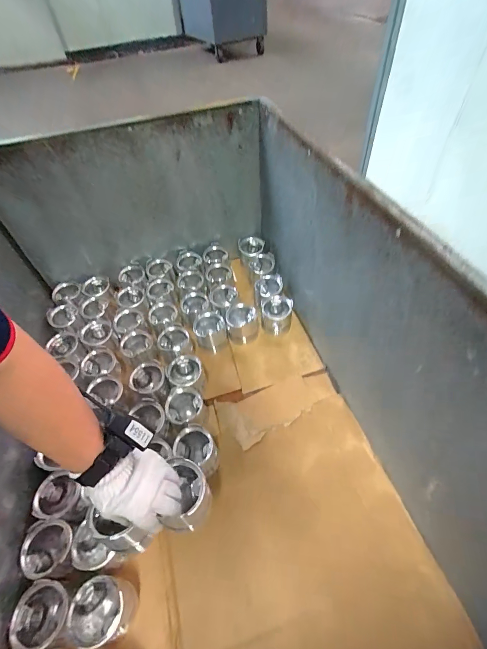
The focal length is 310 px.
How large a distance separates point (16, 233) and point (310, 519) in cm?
99.3

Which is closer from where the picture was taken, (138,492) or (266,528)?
(138,492)

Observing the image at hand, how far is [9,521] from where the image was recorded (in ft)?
1.805

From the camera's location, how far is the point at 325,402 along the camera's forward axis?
0.759 metres

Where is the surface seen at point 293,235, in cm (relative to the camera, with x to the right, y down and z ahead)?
(14.1, -25.1, 88.8)

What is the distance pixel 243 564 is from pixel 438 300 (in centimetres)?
55.2

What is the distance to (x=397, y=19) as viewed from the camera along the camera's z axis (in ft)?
3.462

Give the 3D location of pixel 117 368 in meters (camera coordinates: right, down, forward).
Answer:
(-0.321, 0.112, 0.800)

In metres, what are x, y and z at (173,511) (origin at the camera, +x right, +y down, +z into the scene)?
(-0.098, 0.261, 0.440)

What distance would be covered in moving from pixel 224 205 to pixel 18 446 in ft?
2.649

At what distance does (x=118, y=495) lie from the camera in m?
0.401

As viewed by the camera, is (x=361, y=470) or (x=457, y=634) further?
(x=361, y=470)

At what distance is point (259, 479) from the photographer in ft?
2.099

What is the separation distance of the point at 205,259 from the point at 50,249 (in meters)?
0.446

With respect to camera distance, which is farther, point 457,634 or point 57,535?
point 57,535

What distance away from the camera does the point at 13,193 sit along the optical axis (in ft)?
2.568

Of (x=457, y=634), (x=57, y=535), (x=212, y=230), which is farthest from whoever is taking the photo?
(x=212, y=230)

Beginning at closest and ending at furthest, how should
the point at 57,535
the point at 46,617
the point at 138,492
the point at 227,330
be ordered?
the point at 138,492 < the point at 46,617 < the point at 57,535 < the point at 227,330

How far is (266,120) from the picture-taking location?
2.486 ft

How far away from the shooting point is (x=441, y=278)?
385 mm

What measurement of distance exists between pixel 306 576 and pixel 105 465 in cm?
39.8

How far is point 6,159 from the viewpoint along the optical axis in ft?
2.366

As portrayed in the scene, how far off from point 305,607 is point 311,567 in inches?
2.26
